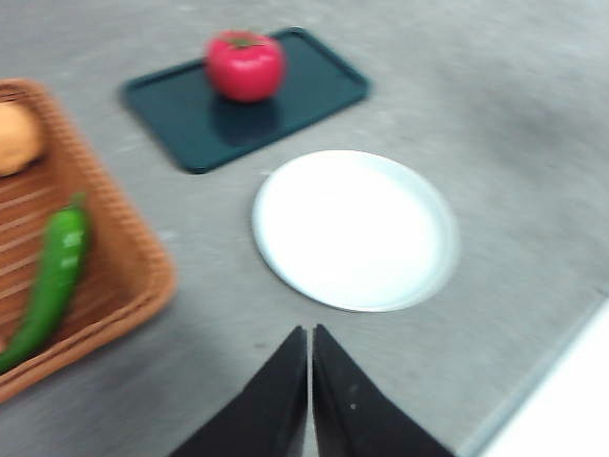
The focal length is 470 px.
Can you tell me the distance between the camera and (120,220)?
1.189 feet

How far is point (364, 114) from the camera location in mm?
566

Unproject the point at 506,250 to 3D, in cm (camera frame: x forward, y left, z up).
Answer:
(46.2, -19.7, -2.2)

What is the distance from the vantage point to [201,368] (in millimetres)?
366

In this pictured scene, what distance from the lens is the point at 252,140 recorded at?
1.689 ft

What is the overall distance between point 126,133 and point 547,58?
0.580m

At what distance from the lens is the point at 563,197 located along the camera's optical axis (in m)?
0.513

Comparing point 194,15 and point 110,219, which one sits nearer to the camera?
point 110,219

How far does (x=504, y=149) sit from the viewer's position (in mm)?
550

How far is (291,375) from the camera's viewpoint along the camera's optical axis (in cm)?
9.5

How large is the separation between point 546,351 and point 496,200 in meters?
0.166

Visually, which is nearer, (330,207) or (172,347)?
(172,347)

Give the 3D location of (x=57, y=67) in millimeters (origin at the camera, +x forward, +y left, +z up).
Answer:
(562, 290, 190)

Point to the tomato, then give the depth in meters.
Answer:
(246, 65), 0.508 meters

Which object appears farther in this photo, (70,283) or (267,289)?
(267,289)

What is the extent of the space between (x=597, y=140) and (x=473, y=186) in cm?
19.7

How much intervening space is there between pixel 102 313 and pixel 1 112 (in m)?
0.202

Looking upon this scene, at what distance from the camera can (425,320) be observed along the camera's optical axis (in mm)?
407
